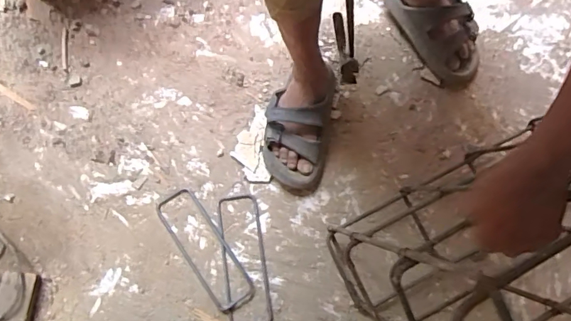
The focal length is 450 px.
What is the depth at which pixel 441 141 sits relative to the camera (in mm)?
926

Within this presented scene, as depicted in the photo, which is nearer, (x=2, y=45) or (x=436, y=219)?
(x=436, y=219)

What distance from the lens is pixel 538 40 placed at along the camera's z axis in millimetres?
1022

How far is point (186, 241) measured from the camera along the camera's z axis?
2.760 feet

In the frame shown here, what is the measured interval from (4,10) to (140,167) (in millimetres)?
505

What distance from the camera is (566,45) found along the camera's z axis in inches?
39.89

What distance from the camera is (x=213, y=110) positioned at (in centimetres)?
94.2

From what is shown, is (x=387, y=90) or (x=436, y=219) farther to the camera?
(x=387, y=90)

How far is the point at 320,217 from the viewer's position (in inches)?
34.08

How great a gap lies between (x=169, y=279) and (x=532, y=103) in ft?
2.670

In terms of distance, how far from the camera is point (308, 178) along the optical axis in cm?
86.9

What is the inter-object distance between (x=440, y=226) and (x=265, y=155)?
1.167 feet

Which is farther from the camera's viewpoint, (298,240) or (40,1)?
(40,1)

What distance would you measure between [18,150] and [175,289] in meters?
0.432

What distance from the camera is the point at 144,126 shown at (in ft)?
3.046

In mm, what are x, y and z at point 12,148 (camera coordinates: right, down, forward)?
(-550, -23, 902)

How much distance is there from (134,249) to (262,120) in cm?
35.5

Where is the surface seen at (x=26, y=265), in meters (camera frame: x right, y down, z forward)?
(-0.465, 0.188, 0.791)

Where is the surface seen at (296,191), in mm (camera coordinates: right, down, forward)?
(20, 61, 880)

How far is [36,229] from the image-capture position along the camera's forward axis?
2.754ft

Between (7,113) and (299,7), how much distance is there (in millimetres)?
670
